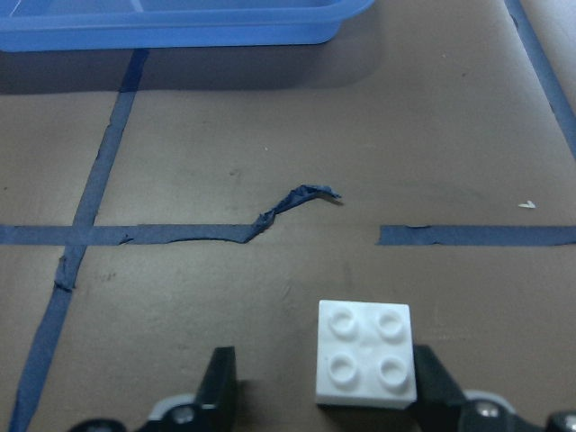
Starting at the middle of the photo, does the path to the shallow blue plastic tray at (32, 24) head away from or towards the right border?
away from
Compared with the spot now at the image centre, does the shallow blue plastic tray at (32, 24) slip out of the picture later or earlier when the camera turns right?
earlier
